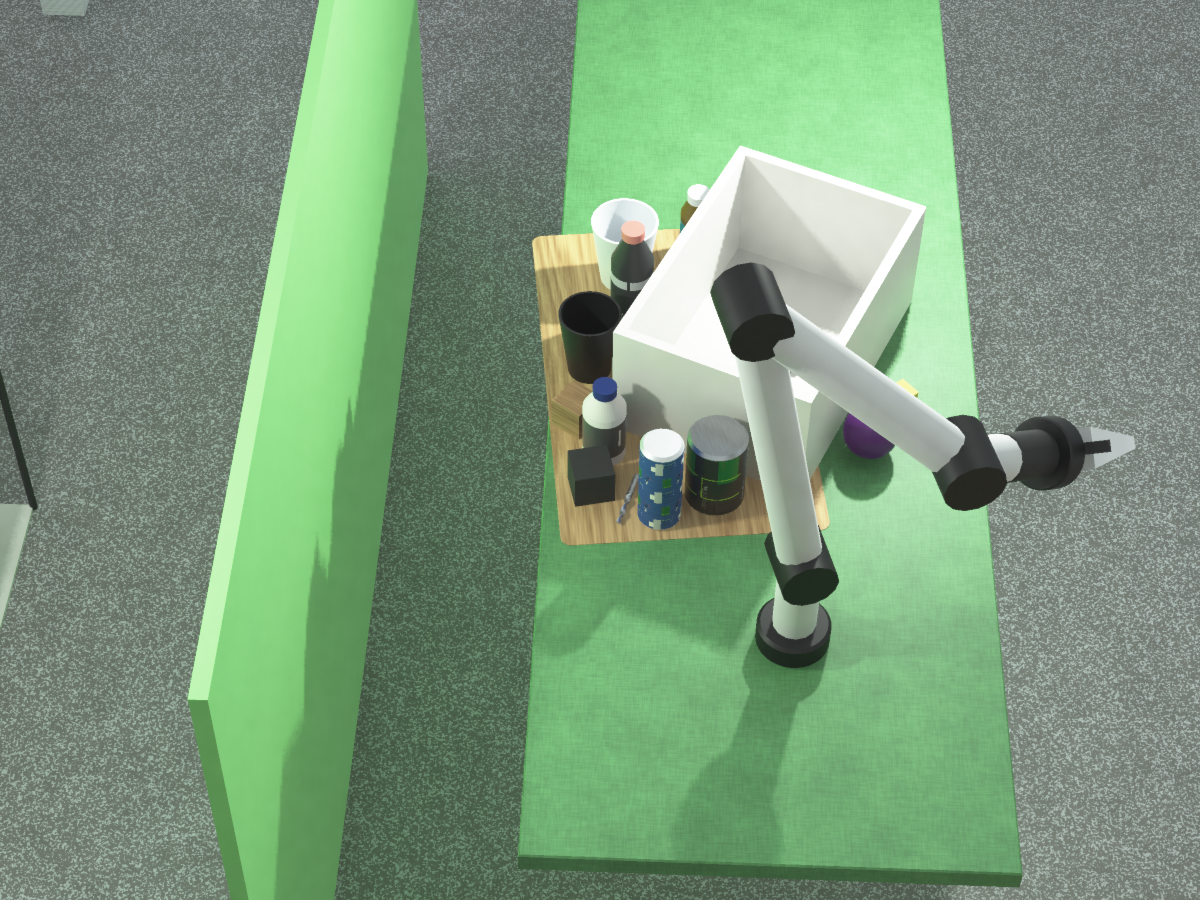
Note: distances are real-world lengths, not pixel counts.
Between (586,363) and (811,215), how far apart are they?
368 mm

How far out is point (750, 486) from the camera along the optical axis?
2.865 meters

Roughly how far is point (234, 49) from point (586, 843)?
8.281 ft

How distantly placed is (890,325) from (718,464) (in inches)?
15.26

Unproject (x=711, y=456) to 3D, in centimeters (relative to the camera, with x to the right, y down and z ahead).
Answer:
(13.3, 0.8, 275.2)

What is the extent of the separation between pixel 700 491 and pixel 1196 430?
1.471 m

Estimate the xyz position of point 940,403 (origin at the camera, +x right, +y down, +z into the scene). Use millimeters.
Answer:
(436, -60, 2960)

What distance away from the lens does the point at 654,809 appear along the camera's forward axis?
2.555 meters

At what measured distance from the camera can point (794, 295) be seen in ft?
10.110

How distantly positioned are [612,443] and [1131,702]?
1163 mm

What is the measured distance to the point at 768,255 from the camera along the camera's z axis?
3.125m

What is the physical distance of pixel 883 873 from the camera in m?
2.514

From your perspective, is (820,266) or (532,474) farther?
(532,474)

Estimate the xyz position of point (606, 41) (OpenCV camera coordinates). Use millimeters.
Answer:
(10, -607, 3435)

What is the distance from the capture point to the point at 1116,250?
4.253 metres

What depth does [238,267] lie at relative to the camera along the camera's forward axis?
165.48 inches

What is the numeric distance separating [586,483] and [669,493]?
4.37 inches

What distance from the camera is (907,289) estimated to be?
3.027m

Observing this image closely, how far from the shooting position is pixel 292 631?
9.349 feet

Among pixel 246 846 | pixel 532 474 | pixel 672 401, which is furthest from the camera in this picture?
pixel 532 474

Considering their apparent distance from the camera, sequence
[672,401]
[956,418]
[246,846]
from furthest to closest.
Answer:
[672,401], [246,846], [956,418]

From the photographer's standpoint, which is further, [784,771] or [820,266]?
[820,266]

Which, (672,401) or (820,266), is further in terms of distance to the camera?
(820,266)
